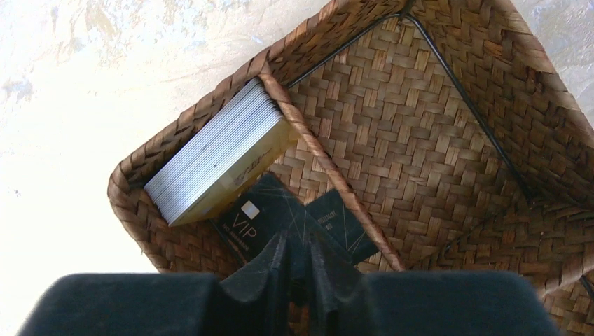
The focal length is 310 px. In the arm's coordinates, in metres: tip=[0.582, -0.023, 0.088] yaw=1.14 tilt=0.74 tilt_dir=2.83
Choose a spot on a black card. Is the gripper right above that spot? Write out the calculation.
Black card: pixel (335, 217)
Spot straight below the gripper: (306, 223)
Offset right in the picture ≈ 0.020 m
Offset up in the picture ≈ 0.005 m
Picture right, in the arm's axes = (cos(yaw), sin(yaw)) = (cos(1.14), sin(1.14)) = (0.418, 0.909)
Picture up, in the arm's axes = (-sin(yaw), cos(yaw)) = (-0.909, 0.418)
Move = offset right × picture right + offset up × picture up = 0.020 × (0.418, 0.909) + 0.005 × (-0.909, 0.418) = (0.004, 0.020) m
New position = tip + move = (0.582, -0.023) + (0.004, 0.020) = (0.586, -0.003) m
Length of the move = √(0.004² + 0.020²) = 0.02040 m
Lined up (within 0.02 m)? 0.02040 ≥ 0.02, so no
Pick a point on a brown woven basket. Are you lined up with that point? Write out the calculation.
Brown woven basket: pixel (461, 206)
Spot straight below the gripper: (306, 223)
Offset right in the picture ≈ 0.102 m
Offset up in the picture ≈ 0.013 m
Picture right, in the arm's axes = (cos(yaw), sin(yaw)) = (cos(1.14), sin(1.14)) = (0.418, 0.909)
Picture up, in the arm's axes = (-sin(yaw), cos(yaw)) = (-0.909, 0.418)
Move = offset right × picture right + offset up × picture up = 0.102 × (0.418, 0.909) + 0.013 × (-0.909, 0.418) = (0.031, 0.098) m
New position = tip + move = (0.582, -0.023) + (0.031, 0.098) = (0.613, 0.075) m
Length of the move = √(0.031² + 0.098²) = 0.103 m
Lined up (within 0.02 m)? 0.103 ≥ 0.02, so no
